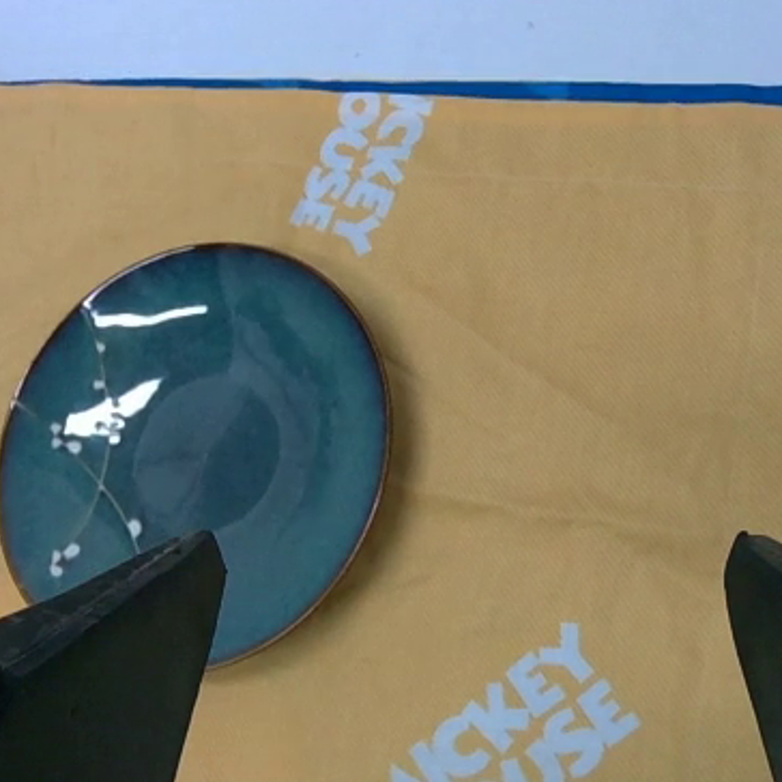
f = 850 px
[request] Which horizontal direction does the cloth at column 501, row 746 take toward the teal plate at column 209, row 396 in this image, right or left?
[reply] Left.
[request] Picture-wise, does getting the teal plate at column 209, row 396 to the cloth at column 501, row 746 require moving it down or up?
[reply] Down.
